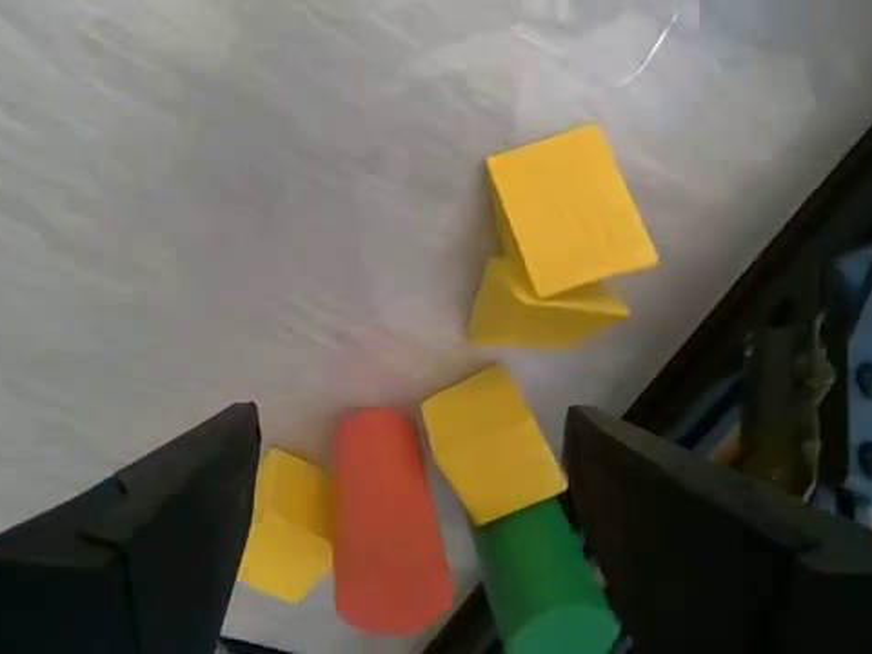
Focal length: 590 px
Q: If you stuck a marker halfway between the green cylinder near (x=549, y=605) and the orange cylinder near (x=391, y=571), which side of the marker would the green cylinder near (x=549, y=605) be on, right or left?
A: right
Q: Reading this image like a line of English text, which would you reach first, the green cylinder near (x=549, y=605) or the orange-yellow block near (x=286, y=564)?
A: the orange-yellow block
Q: If I tell you to grab whichever is farther left in the image, which do you take, the yellow block near (x=487, y=444) or the orange-yellow block near (x=286, y=564)?
A: the orange-yellow block
